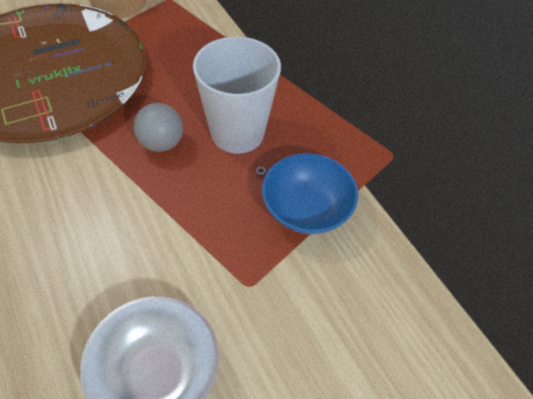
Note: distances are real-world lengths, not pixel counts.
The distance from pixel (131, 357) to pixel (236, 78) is 0.317 m.
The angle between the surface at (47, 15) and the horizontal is 24°.
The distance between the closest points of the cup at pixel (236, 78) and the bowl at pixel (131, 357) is 0.193 m.
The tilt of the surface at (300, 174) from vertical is 43°.
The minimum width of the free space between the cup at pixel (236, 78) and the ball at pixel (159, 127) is 0.027 m.
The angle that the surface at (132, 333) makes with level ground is 41°.
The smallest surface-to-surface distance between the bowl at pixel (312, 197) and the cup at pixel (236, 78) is 0.044 m.
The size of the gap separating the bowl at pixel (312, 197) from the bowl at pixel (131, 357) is 0.120 m.
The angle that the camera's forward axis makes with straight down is 34°.
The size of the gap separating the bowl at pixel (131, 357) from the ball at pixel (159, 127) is 0.178 m.
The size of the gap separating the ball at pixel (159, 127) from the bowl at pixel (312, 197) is 0.109 m.
